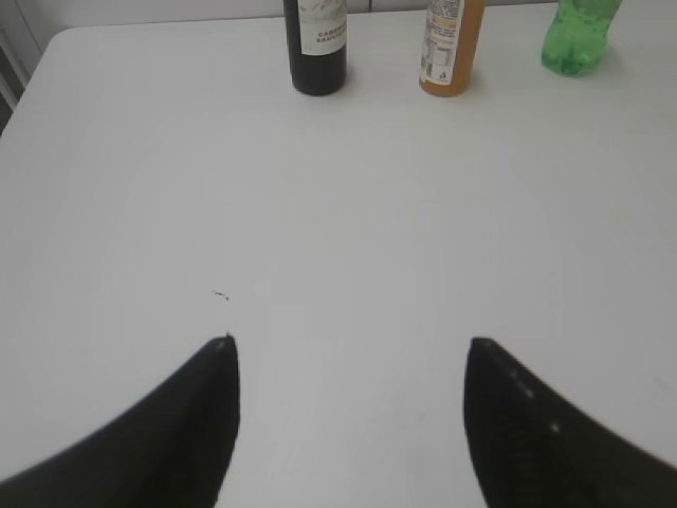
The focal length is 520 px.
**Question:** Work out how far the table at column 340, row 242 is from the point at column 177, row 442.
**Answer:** 34.2 centimeters

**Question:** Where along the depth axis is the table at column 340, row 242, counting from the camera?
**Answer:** 42.1 centimeters

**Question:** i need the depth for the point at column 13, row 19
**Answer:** 62.1 centimeters

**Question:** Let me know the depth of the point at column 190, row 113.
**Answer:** 52.6 centimeters

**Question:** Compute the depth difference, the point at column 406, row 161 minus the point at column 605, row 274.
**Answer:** 8.5 centimeters

